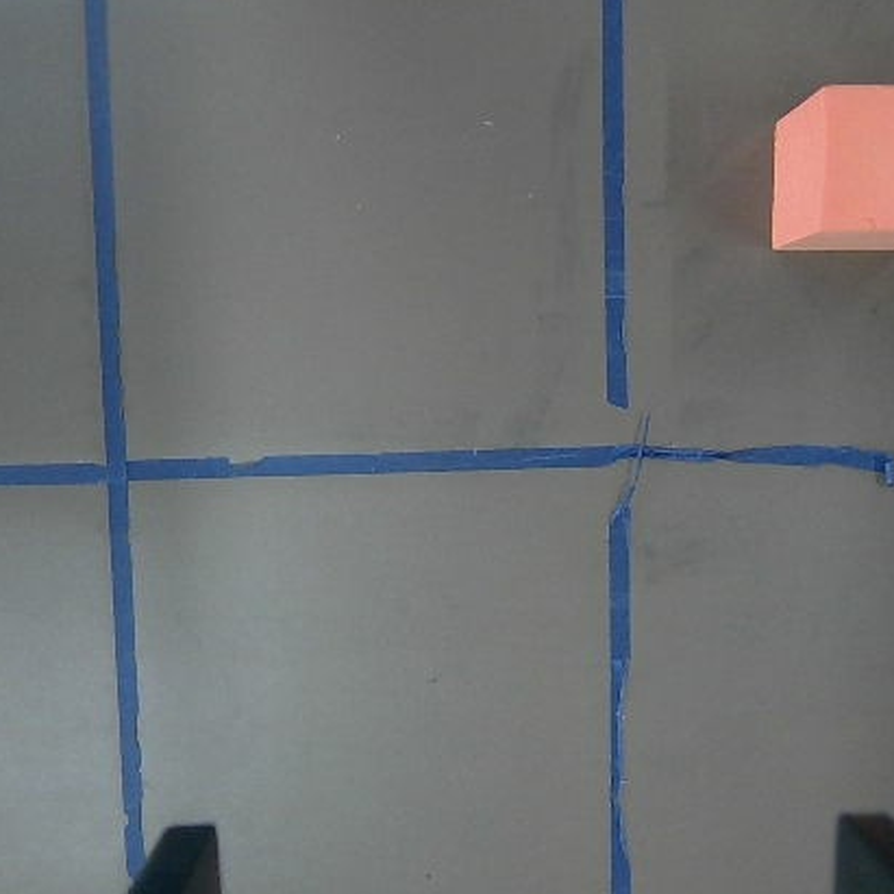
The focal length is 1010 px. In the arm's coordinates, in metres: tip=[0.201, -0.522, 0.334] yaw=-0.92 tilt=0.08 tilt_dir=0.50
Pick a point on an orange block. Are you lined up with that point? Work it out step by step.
Orange block: at (866, 164)
Where the gripper would land: (469, 583)
Gap right in the image ~ 0.166 m
Gap up in the image ~ 0.180 m
Image right, in the arm's axes = (cos(yaw), sin(yaw)) = (cos(-0.92), sin(-0.92)) = (0.606, -0.796)
Image up, in the arm's axes = (-sin(yaw), cos(yaw)) = (0.796, 0.606)
Move = gap right * image right + gap up * image up = 0.166 * (0.606, -0.796) + 0.180 * (0.796, 0.606) = (0.244, -0.023) m
Goal = tip + move = (0.201, -0.522) + (0.244, -0.023) = (0.445, -0.545) m
Distance to move = sqrt(0.244**2 + (-0.023)**2) = 0.245 m
Lined up (within 0.02 m)? 0.245 >= 0.02, so no
